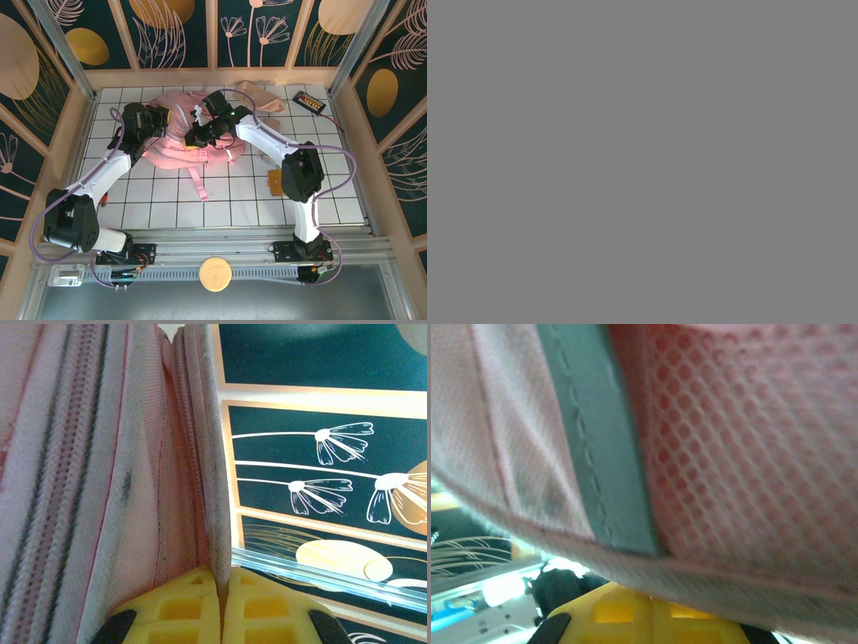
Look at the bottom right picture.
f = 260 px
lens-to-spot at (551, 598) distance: 387 mm
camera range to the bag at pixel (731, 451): 59 mm
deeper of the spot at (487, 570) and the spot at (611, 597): the spot at (487, 570)
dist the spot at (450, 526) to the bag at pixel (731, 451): 678 mm
